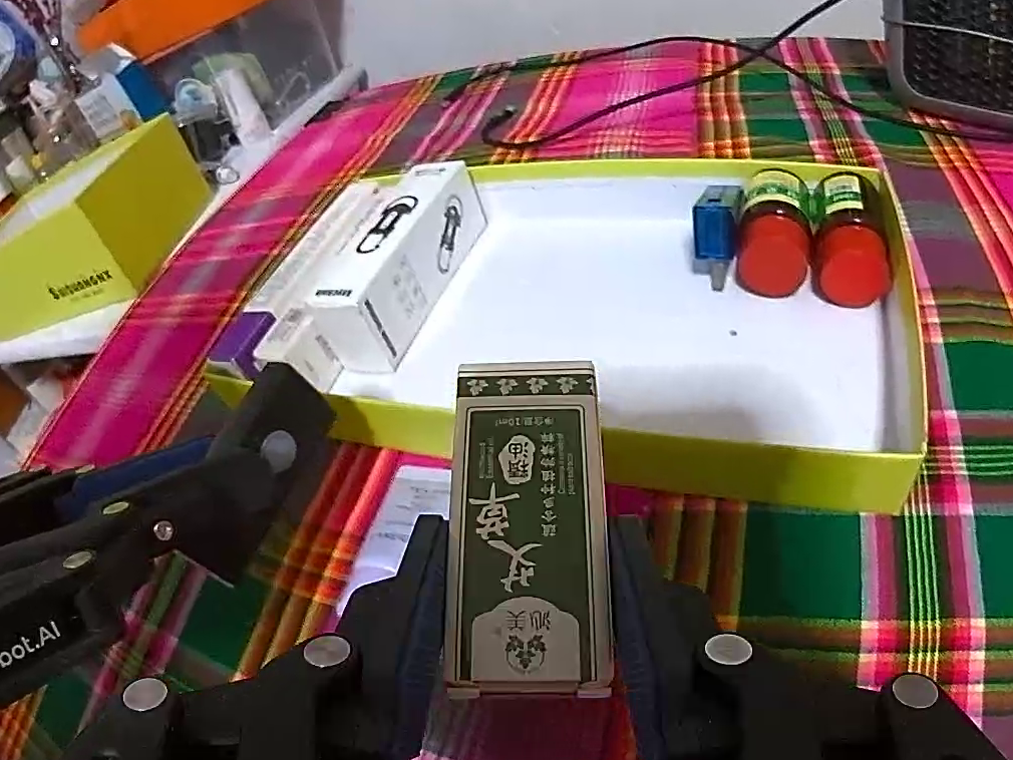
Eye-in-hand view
The physical width of the green printed box comes out to 3 centimeters.
Of the grey fan heater and the green printed box, the one with the larger depth is the grey fan heater.
The depth at the tray is 19 centimeters.
